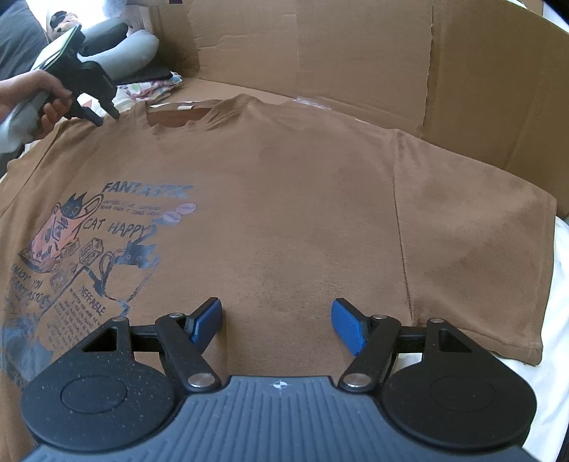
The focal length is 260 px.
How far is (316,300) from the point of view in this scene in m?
0.154

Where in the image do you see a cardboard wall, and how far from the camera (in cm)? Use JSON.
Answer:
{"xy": [355, 53], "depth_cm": 26.2}

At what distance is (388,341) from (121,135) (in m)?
0.390

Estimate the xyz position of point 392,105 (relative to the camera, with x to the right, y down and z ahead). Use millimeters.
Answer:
(139, -171, 281)

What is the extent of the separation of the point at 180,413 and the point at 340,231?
158 millimetres

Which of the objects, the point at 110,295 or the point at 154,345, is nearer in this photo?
the point at 154,345

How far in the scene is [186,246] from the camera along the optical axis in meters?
0.188

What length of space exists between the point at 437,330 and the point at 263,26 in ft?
1.497

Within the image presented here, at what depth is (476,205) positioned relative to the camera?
18.1 centimetres

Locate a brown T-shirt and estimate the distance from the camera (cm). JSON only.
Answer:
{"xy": [284, 198], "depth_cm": 20.7}

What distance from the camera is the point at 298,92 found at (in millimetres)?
374

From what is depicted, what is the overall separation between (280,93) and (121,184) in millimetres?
303

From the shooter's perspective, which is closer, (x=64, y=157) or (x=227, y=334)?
(x=227, y=334)

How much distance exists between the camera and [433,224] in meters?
0.177

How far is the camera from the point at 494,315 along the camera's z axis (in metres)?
0.129

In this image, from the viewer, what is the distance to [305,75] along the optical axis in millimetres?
342

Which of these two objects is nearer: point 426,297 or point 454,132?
point 426,297

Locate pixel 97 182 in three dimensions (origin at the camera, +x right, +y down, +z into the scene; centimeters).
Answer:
(-21.6, -7.0, 25.0)

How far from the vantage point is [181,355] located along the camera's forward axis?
0.066m
